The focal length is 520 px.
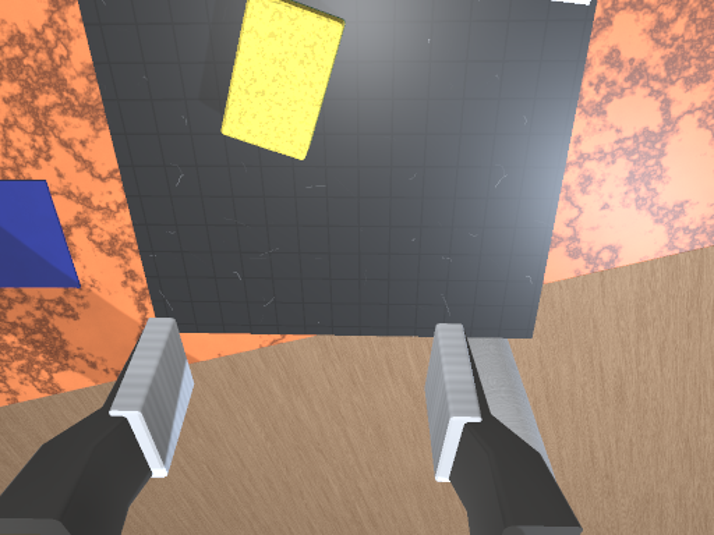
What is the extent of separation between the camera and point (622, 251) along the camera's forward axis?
1.444 ft

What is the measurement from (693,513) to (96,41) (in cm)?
237.3

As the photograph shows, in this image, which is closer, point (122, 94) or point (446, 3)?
point (446, 3)

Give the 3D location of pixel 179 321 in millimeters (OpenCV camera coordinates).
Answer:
(-169, 51, 494)

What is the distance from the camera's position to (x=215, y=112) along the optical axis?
0.395 meters

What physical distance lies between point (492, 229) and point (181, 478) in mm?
1891

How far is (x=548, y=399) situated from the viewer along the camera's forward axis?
5.523 feet

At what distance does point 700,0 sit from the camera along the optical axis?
347 mm

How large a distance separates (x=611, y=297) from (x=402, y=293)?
1228 millimetres

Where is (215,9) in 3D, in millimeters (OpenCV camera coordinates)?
(-98, -179, 360)

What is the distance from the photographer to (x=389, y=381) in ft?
5.491

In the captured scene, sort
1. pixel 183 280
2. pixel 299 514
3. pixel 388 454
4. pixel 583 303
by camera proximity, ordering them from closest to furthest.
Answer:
1. pixel 183 280
2. pixel 583 303
3. pixel 388 454
4. pixel 299 514

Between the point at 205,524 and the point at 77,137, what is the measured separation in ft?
6.749

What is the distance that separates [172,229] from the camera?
44.6 centimetres

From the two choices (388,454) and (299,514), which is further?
(299,514)

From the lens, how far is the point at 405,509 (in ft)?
6.515

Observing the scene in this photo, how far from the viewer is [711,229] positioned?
42.7 centimetres
